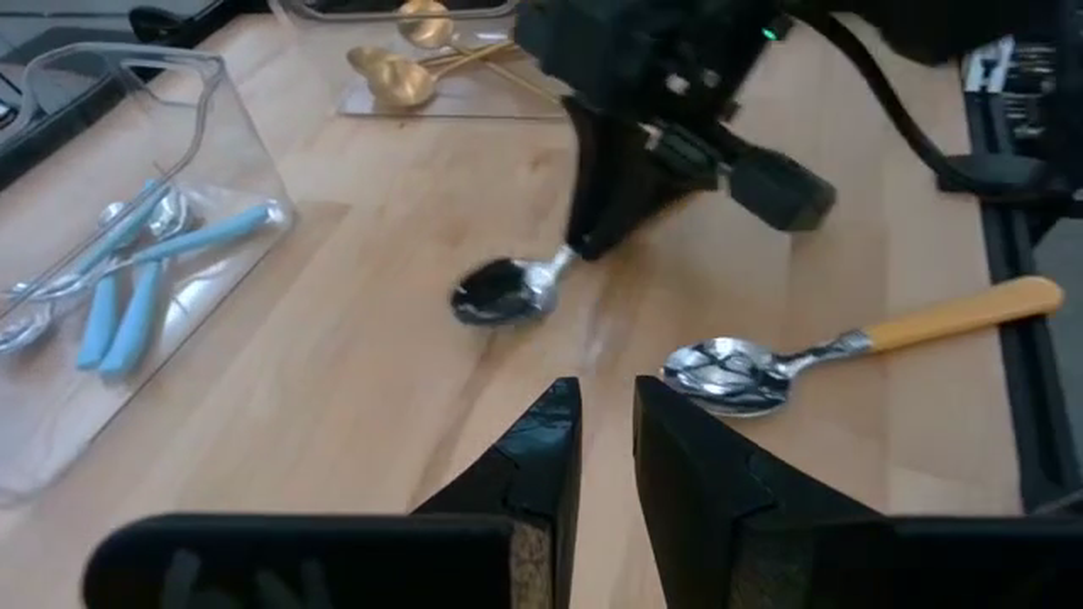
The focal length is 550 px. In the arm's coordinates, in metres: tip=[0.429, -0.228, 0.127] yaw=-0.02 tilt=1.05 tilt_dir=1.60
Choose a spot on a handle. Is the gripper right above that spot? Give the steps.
Handle: at (126, 354)
Where the gripper would land: (606, 582)
Error right in the picture ≈ -0.268 m
Error up in the picture ≈ 0.127 m
Picture right, in the arm's axes = (cos(yaw), sin(yaw)) = (cos(-0.02), sin(-0.02)) = (1.000, -0.020)
Picture up, in the arm's axes = (-sin(yaw), cos(yaw)) = (0.020, 1.000)
Move = error right × picture right + error up × picture up = -0.268 × (1.000, -0.020) + 0.127 × (0.020, 1.000) = (-0.265, 0.132) m
Goal = tip + move = (0.429, -0.228) + (-0.265, 0.132) = (0.164, -0.096) m
Distance to move = √((-0.265)² + 0.132²) = 0.296 m
Lined up (within 0.02 m)? 0.296 ≥ 0.02, so no
